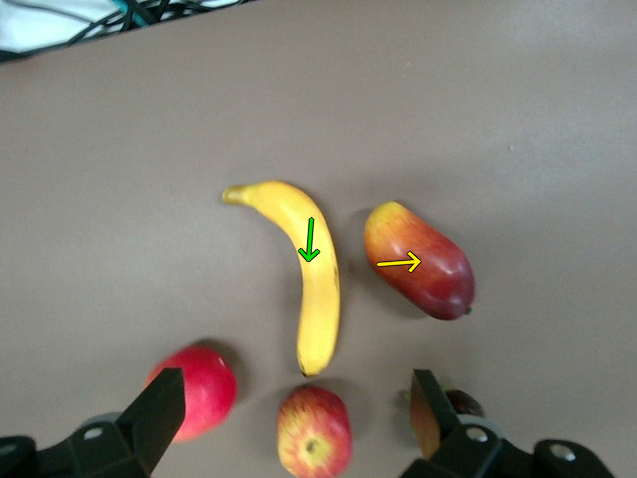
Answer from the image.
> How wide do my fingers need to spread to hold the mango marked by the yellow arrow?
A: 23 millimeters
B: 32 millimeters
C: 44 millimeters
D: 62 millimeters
D
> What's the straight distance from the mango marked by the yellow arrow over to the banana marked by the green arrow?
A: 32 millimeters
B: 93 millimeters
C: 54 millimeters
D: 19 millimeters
B
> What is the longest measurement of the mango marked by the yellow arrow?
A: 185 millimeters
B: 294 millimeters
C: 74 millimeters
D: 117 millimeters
D
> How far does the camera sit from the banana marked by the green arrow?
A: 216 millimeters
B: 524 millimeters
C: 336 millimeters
C
